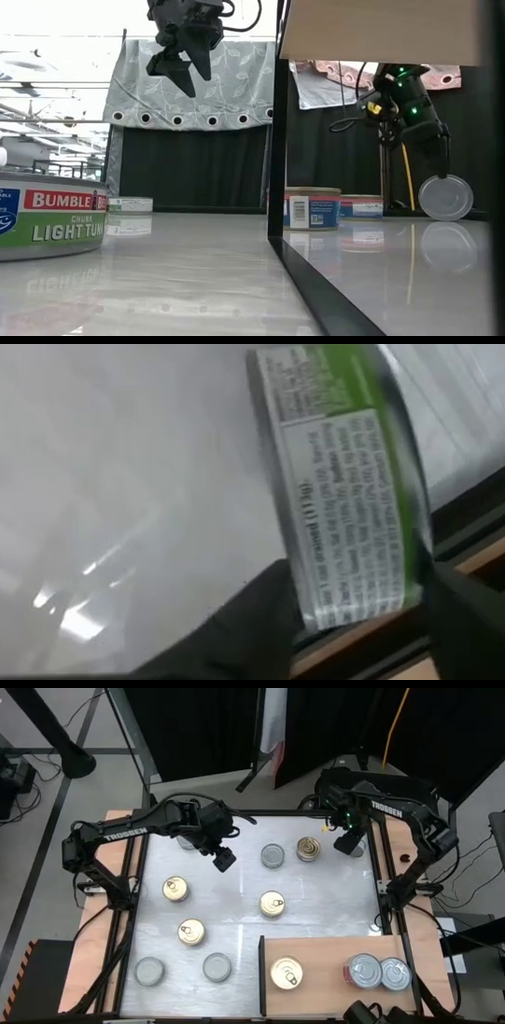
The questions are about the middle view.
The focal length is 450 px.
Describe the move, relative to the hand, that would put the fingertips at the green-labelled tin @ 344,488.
Go 0.4 cm to the left, 2.4 cm up and 0.2 cm back.

